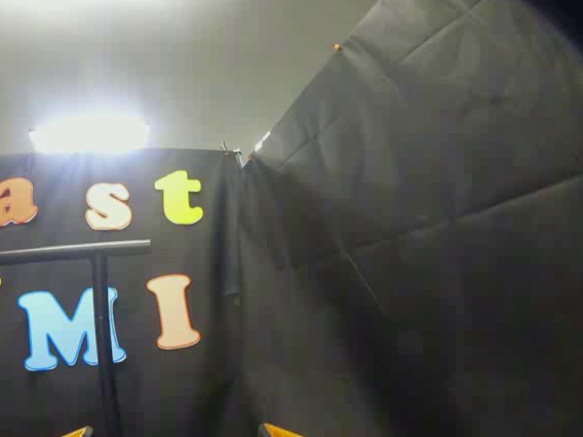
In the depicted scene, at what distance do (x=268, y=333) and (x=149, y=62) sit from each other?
249.6 centimetres

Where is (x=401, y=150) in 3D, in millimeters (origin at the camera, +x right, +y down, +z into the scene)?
(231, -160, 637)

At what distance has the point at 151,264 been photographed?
1.15 m

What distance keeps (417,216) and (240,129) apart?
132.98 inches

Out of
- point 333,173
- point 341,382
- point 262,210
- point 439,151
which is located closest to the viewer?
point 439,151

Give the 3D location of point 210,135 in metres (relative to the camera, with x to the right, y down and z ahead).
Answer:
(-0.861, -1.107, 3.657)

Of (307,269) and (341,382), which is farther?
(307,269)

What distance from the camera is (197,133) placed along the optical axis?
354.1 cm

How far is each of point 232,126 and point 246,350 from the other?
121.46 inches

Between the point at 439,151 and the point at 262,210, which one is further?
the point at 262,210

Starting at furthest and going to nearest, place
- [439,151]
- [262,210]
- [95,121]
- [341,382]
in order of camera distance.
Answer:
1. [95,121]
2. [262,210]
3. [341,382]
4. [439,151]

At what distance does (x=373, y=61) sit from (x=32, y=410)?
1.52 meters

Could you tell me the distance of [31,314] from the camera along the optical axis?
2.660 feet

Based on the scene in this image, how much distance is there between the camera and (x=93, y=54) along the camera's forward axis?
1.96 meters

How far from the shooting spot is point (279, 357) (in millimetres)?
964

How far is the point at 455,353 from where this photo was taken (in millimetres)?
481

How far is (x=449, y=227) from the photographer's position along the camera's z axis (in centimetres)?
53.0

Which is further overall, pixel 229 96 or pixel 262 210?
pixel 229 96

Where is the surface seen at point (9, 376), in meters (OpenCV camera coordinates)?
(-0.893, 0.572, 0.653)

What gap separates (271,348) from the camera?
1.01m

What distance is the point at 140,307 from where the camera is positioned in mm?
1050

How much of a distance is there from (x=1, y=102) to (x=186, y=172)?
88.00 inches

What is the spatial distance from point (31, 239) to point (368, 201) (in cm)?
115.3
